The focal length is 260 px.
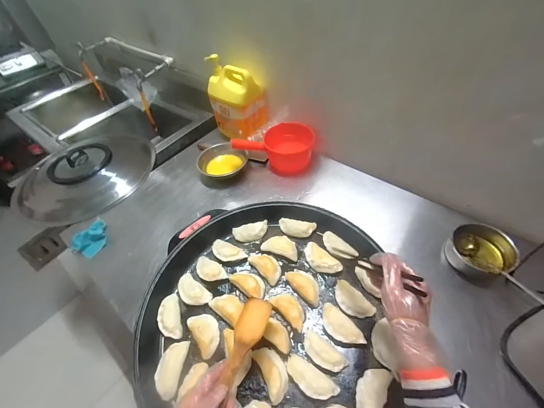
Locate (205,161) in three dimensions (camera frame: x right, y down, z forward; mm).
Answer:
(-244, -155, 955)

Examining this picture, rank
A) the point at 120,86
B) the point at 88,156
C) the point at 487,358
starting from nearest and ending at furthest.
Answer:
the point at 487,358 < the point at 88,156 < the point at 120,86

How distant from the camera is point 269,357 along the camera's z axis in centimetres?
50.7

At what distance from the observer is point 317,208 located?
26.66 inches

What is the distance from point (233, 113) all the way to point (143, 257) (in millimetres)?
580

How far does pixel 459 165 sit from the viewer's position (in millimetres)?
724

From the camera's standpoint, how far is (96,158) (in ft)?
3.406

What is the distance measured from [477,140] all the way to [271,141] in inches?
23.08

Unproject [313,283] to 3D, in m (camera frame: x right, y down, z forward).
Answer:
(0.095, 0.182, 0.595)

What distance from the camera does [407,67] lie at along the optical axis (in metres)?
0.729

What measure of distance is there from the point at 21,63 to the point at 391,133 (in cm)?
261.0

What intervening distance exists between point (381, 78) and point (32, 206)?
1.321 metres

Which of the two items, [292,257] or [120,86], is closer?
[292,257]

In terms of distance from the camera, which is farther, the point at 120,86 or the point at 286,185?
the point at 120,86

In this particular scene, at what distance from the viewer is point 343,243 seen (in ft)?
2.085

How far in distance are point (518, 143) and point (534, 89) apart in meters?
0.113

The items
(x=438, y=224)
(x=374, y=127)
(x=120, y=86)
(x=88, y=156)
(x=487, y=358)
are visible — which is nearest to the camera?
(x=487, y=358)

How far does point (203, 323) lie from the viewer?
1.829 ft

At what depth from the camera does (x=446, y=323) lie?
0.578 metres

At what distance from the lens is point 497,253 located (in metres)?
0.643

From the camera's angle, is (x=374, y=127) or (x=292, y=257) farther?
(x=374, y=127)

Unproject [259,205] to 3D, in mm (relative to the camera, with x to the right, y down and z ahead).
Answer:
(-34, 4, 699)

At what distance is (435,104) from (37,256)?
2398 mm
